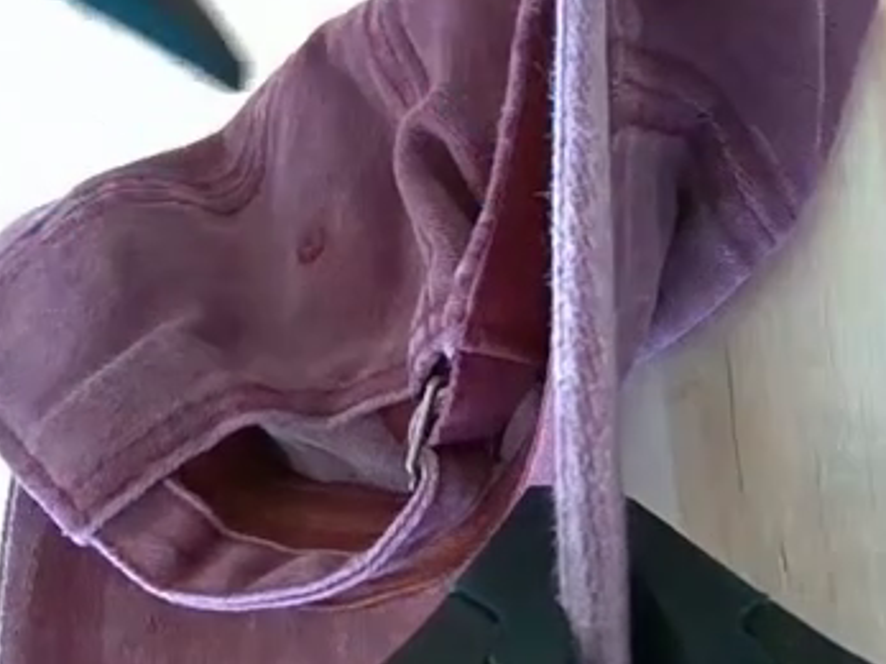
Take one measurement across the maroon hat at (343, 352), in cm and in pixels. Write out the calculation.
Real span ≈ 19.5 cm
Edge pixels: (0, 572), (872, 15)
Span in pixels = √((872 - 0)² + (572 - 15)²) = 1035 px
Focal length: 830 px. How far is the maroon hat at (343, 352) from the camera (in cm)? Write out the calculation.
Distance from the camera = focal length × real span / span in pixels = 830 × 19.5 / 1035 = 15.6 cm
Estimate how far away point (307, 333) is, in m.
0.167
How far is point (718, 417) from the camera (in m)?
0.151
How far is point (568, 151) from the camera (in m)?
0.092
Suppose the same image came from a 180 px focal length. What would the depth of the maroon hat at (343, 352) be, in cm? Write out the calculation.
Distance from the camera = focal length × real span / span in pixels = 180 × 19.5 / 1035 = 3.4 cm
